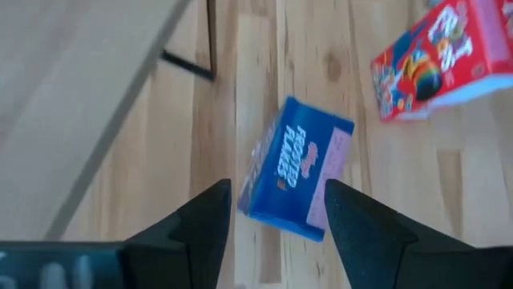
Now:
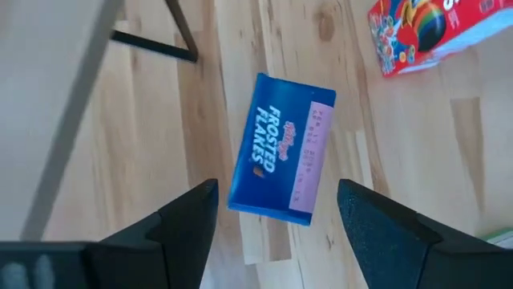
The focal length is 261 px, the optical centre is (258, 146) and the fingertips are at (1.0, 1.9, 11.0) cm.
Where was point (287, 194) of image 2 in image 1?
[305, 208]
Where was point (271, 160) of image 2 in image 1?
[294, 176]
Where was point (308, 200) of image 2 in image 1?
[322, 217]
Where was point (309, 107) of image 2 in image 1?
[331, 132]
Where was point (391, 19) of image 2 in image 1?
[393, 70]
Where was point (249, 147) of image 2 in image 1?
[275, 161]
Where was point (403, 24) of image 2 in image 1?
[404, 76]
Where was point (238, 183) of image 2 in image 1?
[261, 193]
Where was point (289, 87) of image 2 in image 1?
[315, 112]
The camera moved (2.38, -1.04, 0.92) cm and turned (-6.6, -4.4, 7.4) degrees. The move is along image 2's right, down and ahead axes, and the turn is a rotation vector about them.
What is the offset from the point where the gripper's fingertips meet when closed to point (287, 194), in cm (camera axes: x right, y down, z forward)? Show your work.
In image 1: (305, 208)
Lens distortion: small
Without the rotation = (305, 208) rotated by (6.6, 4.4, -7.4) degrees = (331, 170)
Shift in x = 331 - 287 = 44 px
Pixels from centre = 331 - 258 = 73 px
Depth = (focal length × move right - pixels from centre × move ahead) / shift = (261 × 2.38 - 73 × 0.92) / 44 = (621.18 - 67.16) / 44 = 554.02 / 44 = 12.6 cm
Right of the camera = (x - centre x) × depth / focal length = (287 - 258) × 12.6 / 261 = 1.4 cm
Down from the camera = (y - centre y) × depth / focal length = (194 - 146) × 12.6 / 261 = 2.3 cm
Offset = (right, down, depth) - fingertips = (1.4, 2.3, 12.6) - (1.0, 1.9, 11.0) = (0.4, 0.4, 1.6) cm
Between the fingers? maybe
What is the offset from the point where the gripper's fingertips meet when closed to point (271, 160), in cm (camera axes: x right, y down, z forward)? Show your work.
In image 1: (294, 176)
Lens distortion: small
Without the rotation = (294, 176) rotated by (6.6, 4.4, -7.4) degrees = (316, 140)
Shift in x = 316 - 271 = 45 px
Pixels from centre = 316 - 258 = 58 px
Depth = (focal length × move right - pixels from centre × move ahead) / shift = (261 × 2.38 - 58 × 0.92) / 45 = (621.18 - 53.36) / 45 = 567.82 / 45 = 12.6 cm
Right of the camera = (x - centre x) × depth / focal length = (271 - 258) × 12.6 / 261 = 0.6 cm
Down from the camera = (y - centre y) × depth / focal length = (160 - 146) × 12.6 / 261 = 0.7 cm
Offset = (right, down, depth) - fingertips = (0.6, 0.7, 12.6) - (1.0, 1.9, 11.0) = (-0.4, -1.2, 1.6) cm
Between the fingers? no
